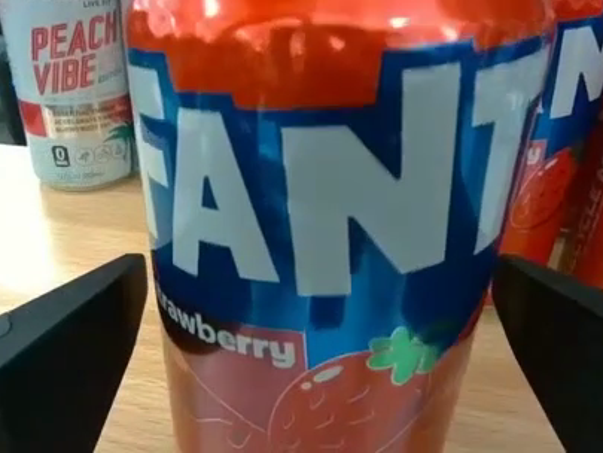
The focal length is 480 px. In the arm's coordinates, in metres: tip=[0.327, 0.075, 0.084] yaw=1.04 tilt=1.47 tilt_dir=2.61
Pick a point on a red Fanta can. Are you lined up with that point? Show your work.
Red Fanta can: pixel (329, 172)
Where the gripper would land if it went straight down: (301, 406)
Error right in the image ≈ -0.005 m, after correcting for the viewing angle (in raw pixels, the point is right of the landing spot)
Error up in the image ≈ -0.035 m, after correcting for the viewing angle (in raw pixels, the point is above the landing spot)
Image right, in the arm's axes = (cos(yaw), sin(yaw)) = (cos(1.04), sin(1.04)) = (0.506, 0.862)
Image up, in the arm's axes = (-sin(yaw), cos(yaw)) = (-0.862, 0.506)
Move = error right × image right + error up × image up = -0.005 × (0.506, 0.862) + (-0.035) × (-0.862, 0.506) = (0.028, -0.022) m
New position = tip + move = (0.327, 0.075) + (0.028, -0.022) = (0.355, 0.053) m
Distance to move = √(0.028² + (-0.022)²) = 0.036 m
Lined up (within 0.02 m)? 0.036 ≥ 0.02, so no
